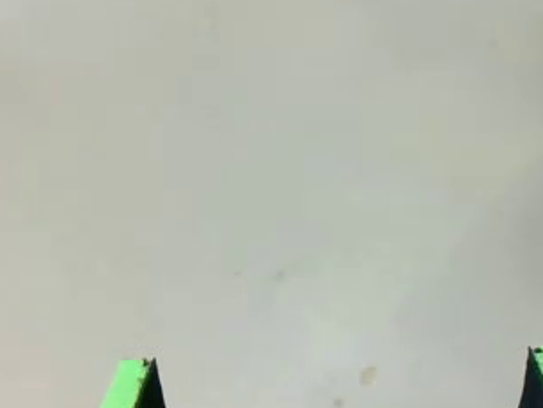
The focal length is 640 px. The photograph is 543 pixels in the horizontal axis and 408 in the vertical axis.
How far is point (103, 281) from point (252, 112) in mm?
146

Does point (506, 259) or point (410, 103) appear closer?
point (506, 259)

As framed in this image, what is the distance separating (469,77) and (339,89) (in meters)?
0.086

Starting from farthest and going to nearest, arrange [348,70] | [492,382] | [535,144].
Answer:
[348,70], [535,144], [492,382]

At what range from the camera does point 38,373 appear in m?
0.387

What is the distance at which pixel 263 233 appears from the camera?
39.1 cm

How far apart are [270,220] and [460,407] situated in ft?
0.514

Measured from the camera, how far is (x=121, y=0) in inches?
19.34

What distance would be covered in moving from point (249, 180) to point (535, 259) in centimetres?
18.1

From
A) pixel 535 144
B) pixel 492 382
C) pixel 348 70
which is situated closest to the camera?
pixel 492 382

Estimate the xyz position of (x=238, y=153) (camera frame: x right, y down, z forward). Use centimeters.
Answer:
(-2.1, -3.2, 41.5)

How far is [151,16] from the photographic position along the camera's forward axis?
18.79 inches

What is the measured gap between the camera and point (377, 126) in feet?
1.320

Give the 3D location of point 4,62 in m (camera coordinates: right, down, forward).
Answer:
(-0.222, -0.116, 0.496)

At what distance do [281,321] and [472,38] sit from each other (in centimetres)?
22.6

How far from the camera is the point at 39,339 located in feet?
1.298

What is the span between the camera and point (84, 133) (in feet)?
1.471

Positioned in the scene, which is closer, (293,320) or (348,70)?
(293,320)

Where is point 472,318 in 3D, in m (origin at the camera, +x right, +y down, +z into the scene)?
(0.112, 0.064, 0.345)

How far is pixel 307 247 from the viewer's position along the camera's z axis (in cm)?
38.1

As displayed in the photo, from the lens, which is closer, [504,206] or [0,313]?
[504,206]

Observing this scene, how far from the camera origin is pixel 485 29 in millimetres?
413
